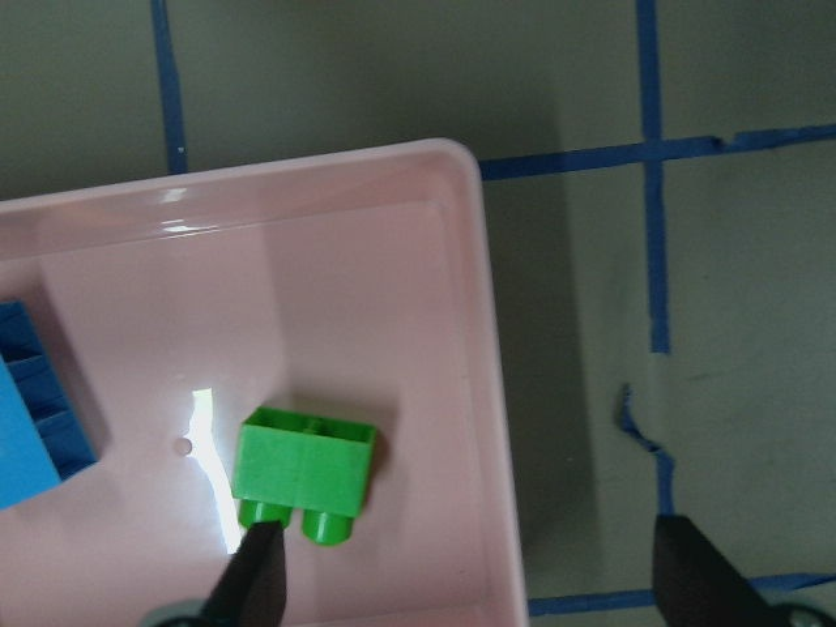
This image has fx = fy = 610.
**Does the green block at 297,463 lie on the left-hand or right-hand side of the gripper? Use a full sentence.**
In this image, the green block at 297,463 sits on the gripper's left.

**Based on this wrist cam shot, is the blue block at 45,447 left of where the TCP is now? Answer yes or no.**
yes

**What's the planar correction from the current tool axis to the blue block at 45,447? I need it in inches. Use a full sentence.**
To line the gripper up with the blue block at 45,447 in its own frame, it should move 7.6 in left and 0.8 in down.

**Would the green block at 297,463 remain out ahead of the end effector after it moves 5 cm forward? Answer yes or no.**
yes

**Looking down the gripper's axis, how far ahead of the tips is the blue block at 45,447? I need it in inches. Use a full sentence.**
Along the gripper's pointing direction, the blue block at 45,447 lies ahead of the fingertips by 5.0 in.

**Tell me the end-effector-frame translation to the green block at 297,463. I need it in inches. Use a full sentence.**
Measured from the fingertips in the gripper frame, the green block at 297,463 lies 2.8 in left, 1.1 in down and 5.0 in forward.

